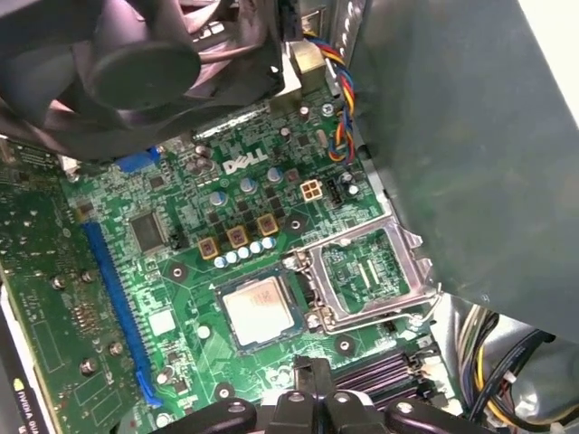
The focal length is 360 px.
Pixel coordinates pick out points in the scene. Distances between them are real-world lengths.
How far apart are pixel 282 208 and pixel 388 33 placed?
110 millimetres

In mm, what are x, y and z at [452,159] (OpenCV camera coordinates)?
(55, -21, 120)

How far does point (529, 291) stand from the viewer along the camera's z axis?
106mm

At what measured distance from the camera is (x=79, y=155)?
143mm

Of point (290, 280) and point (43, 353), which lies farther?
point (290, 280)

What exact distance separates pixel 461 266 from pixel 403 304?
45 mm

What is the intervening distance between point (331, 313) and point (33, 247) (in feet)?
0.49

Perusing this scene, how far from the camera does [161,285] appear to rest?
0.21 metres

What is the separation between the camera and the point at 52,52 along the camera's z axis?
0.10m

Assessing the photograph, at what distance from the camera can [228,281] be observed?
20.8 centimetres

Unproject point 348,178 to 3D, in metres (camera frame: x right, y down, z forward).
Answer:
(0.033, -0.024, 0.200)

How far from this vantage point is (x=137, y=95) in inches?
4.70

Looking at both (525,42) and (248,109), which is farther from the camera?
(248,109)

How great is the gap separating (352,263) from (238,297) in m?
0.07

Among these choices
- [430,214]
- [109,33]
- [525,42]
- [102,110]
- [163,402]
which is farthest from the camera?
[163,402]

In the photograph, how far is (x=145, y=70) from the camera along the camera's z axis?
10.9 cm

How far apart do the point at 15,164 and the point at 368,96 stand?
0.17 m

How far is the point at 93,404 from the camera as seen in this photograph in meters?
0.16

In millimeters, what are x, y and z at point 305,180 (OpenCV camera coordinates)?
(9, -24, 211)

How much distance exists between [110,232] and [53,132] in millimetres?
95

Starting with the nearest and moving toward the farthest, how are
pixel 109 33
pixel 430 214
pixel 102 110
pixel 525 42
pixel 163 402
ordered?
pixel 525 42 < pixel 109 33 < pixel 102 110 < pixel 430 214 < pixel 163 402

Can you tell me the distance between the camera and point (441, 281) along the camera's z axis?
184 mm

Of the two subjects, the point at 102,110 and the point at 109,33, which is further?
the point at 102,110
